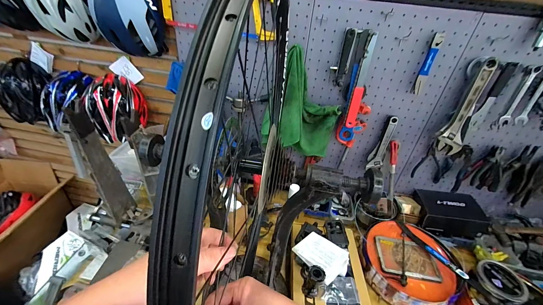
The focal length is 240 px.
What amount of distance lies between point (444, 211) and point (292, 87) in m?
0.703

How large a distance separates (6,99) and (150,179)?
933mm

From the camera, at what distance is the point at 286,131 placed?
2.708ft

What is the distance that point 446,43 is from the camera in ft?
2.222

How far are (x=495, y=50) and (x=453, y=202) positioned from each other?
0.530 metres

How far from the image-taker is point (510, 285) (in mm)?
712

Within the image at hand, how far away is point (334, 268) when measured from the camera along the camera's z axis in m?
0.684

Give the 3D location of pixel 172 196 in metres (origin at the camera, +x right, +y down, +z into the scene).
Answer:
(-0.056, 0.025, 0.133)

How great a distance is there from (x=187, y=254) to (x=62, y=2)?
3.355 feet

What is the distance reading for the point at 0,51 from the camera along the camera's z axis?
1019mm

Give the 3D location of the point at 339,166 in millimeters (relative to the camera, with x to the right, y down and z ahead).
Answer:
(279, 56, 968)

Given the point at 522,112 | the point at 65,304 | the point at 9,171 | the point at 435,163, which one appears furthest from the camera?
the point at 9,171

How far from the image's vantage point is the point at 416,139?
2.815 ft

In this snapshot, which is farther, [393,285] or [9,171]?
[9,171]

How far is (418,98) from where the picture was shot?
77.6cm

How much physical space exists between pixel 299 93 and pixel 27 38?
3.957 ft

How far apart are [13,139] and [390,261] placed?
2003 millimetres

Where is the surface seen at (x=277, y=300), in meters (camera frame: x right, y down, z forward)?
(0.007, 0.179, 0.284)

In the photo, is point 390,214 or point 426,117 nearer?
point 426,117

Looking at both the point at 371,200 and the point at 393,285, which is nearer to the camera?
the point at 371,200

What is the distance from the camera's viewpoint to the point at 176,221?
0.137m

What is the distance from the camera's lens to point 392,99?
0.797 m

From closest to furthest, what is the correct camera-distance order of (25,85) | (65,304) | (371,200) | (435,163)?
(65,304)
(371,200)
(435,163)
(25,85)
